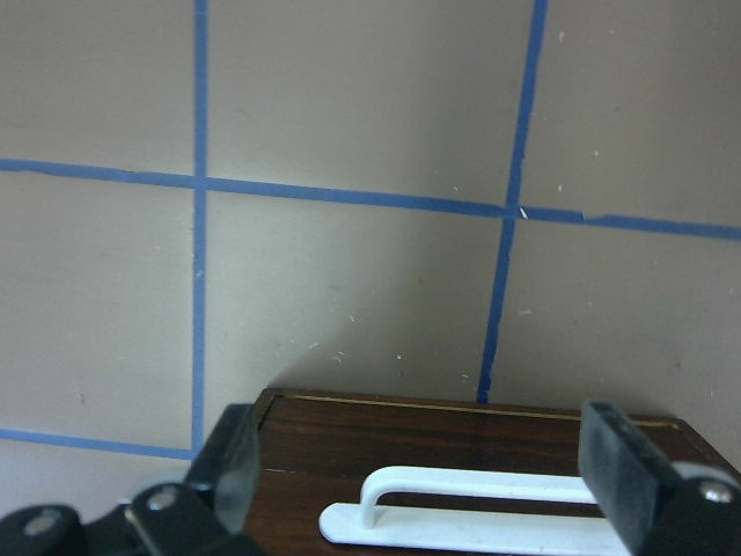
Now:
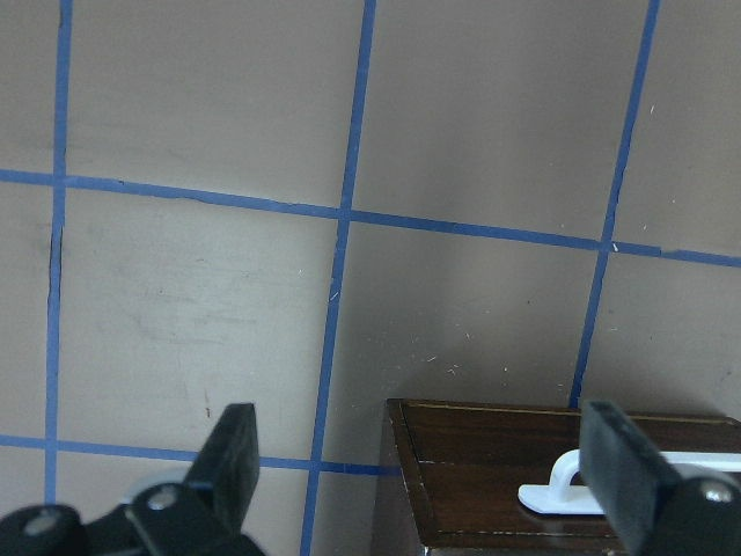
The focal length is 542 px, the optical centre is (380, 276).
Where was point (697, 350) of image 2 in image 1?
[636, 337]
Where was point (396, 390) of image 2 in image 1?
[276, 380]
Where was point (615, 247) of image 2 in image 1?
[523, 213]
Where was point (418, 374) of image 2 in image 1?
[298, 361]
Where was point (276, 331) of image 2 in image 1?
[140, 313]
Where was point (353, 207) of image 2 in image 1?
[208, 175]
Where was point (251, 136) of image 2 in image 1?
[90, 98]
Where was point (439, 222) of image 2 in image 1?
[307, 189]
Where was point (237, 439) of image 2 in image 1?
on the gripper
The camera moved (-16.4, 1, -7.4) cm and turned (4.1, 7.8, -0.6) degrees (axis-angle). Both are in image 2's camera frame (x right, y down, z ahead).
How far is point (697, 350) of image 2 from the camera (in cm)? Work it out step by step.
Same point in image 1: (636, 337)
Lens distortion: small
With the camera's turn undone = (636, 337) rotated by (-4.1, -7.8, 0.6) degrees = (552, 375)
Disparity in x = 552 - 697 = -145 px
Pixels from centre = 552 - 380 = 172 px
Depth = (focal length * move right - pixels from centre * move ahead) / disparity = (542 * (-16.4) - 172 * (-7.4)) / (-145) = (-8888.8 - (-1272.8)) / (-145) = -7616 / (-145) = 52.5 cm
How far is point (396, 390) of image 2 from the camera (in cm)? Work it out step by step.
Same point in image 1: (276, 380)
Lens distortion: small
With the camera's turn undone = (276, 380) rotated by (-4.1, -7.8, 0.6) degrees = (193, 424)
Disparity in x = 193 - 396 = -203 px
Pixels from centre = 193 - 380 = -187 px
Depth = (focal length * move right - pixels from centre * move ahead) / disparity = (542 * (-16.4) - (-187) * (-7.4)) / (-203) = (-8888.8 - 1383.8) / (-203) = -10272.6 / (-203) = 50.6 cm
